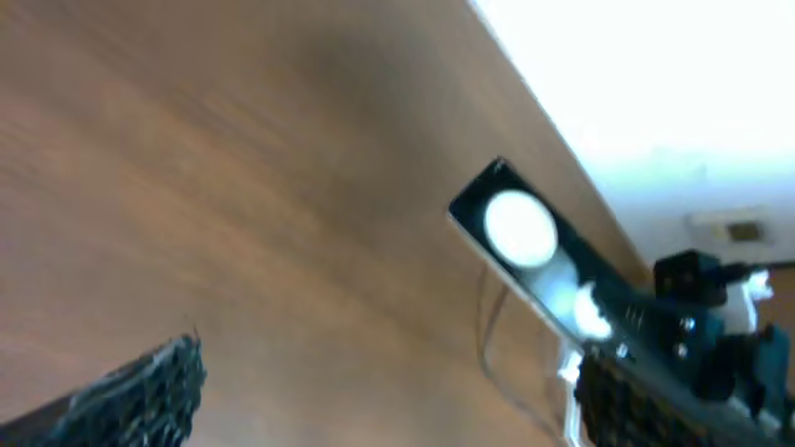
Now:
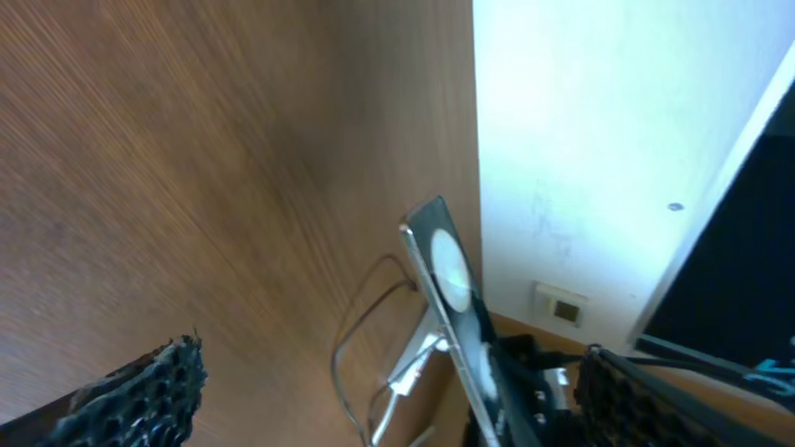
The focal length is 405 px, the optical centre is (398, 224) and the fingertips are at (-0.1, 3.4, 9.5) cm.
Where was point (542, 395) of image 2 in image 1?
[691, 322]
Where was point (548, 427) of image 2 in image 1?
[692, 360]
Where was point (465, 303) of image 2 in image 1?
[547, 255]
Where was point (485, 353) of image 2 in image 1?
[587, 295]
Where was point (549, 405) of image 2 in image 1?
[702, 332]
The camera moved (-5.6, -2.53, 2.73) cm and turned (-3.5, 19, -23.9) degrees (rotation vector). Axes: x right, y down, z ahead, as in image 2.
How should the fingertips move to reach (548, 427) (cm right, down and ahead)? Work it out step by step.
In image 1: (692, 360)
Lens distortion: small
With the camera's turn undone = (692, 360) rotated by (3.5, -19, 23.9) degrees = (462, 383)
Disparity in x = 462 − 548 = -86 px
Pixels from centre = 462 − 398 = 64 px
Depth = (focal length × move right − pixels from centre × move ahead) ÷ disparity = (405 × (-5.6) − 64 × 2.73) ÷ (-86) = (-2268 − 174.72) ÷ (-86) = -2442.72 ÷ (-86) = 28.4 cm
Right of the camera ≈ 10.6 cm
Down from the camera ≈ 14.4 cm
Offset = (right, down, depth) − fingertips = (10.6, 14.4, 28.4) − (-0.1, 3.4, 9.5) = (10.7, 11.0, 18.9) cm
Is that point where the fingertips would close? no
